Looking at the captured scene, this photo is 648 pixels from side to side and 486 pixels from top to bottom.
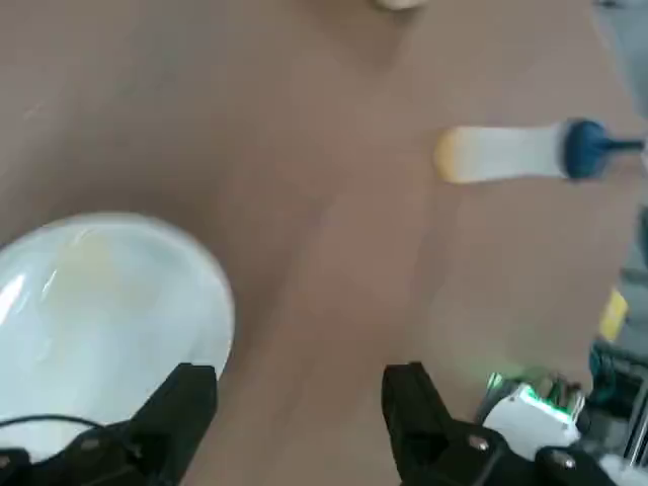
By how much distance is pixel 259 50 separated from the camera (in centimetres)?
34.0

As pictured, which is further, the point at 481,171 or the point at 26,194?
the point at 481,171

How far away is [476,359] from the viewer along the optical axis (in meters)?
0.57

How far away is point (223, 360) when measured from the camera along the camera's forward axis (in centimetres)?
33.3

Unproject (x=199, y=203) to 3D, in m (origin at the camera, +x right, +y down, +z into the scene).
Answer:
(-0.107, -0.037, 0.329)

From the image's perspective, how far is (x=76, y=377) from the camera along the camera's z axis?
0.969 feet

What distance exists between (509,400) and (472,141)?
400mm

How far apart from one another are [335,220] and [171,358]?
0.20 m

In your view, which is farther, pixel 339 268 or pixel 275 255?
pixel 339 268

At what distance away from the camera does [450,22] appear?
1.507ft

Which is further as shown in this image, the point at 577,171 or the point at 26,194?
the point at 577,171

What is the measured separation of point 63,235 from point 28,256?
0.98 inches

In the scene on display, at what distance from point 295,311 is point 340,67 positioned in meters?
0.25

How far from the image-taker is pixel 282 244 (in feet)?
1.23

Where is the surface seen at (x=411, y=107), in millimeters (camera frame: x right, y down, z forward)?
(96, -158, 443)

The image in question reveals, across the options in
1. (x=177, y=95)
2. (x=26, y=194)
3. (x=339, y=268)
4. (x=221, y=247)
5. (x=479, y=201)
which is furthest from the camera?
(x=479, y=201)

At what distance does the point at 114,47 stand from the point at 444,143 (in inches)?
13.94

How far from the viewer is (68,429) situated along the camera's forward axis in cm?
29.3

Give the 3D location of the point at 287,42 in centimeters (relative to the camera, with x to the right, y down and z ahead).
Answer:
(-3.6, -18.6, 35.2)

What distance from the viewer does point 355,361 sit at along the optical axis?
0.45 m

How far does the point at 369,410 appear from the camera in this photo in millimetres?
466

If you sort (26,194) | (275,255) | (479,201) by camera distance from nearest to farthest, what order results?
(26,194) → (275,255) → (479,201)

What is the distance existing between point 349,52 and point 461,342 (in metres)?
0.40
